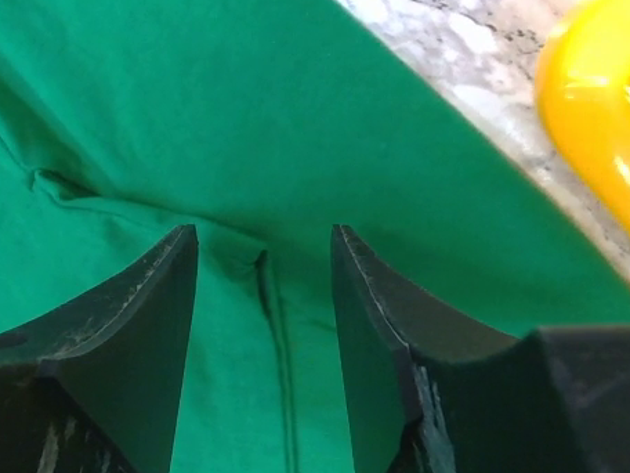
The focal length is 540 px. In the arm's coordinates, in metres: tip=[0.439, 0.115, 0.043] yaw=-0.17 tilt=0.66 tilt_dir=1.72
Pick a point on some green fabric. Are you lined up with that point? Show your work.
Green fabric: at (89, 64)
Where the gripper would land if it went straight down: (280, 215)
Error right in the image ≈ -0.064 m
Error up in the image ≈ 0.046 m
Image right, in the arm's axes = (cos(yaw), sin(yaw)) = (cos(-0.17), sin(-0.17)) = (0.986, -0.169)
Image up, in the arm's axes = (-sin(yaw), cos(yaw)) = (0.169, 0.986)
Move = error right · image right + error up · image up = -0.064 · (0.986, -0.169) + 0.046 · (0.169, 0.986) = (-0.055, 0.056) m
Goal = tip + move = (0.439, 0.115) + (-0.055, 0.056) = (0.384, 0.171) m
Distance to move = √((-0.055)² + 0.056²) = 0.078 m
Lined up (within 0.02 m)? 0.078 ≥ 0.02, so no
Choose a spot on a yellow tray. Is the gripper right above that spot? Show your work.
Yellow tray: at (629, 105)
Where the gripper would land if it went straight down: (280, 215)
Error right in the image ≈ 0.073 m
Error up in the image ≈ 0.043 m
Image right, in the arm's axes = (cos(yaw), sin(yaw)) = (cos(-0.17), sin(-0.17)) = (0.986, -0.169)
Image up, in the arm's axes = (-sin(yaw), cos(yaw)) = (0.169, 0.986)
Move = error right · image right + error up · image up = 0.073 · (0.986, -0.169) + 0.043 · (0.169, 0.986) = (0.079, 0.030) m
Goal = tip + move = (0.439, 0.115) + (0.079, 0.030) = (0.518, 0.145) m
Distance to move = √(0.079² + 0.030²) = 0.085 m
Lined up (within 0.02 m)? 0.085 ≥ 0.02, so no
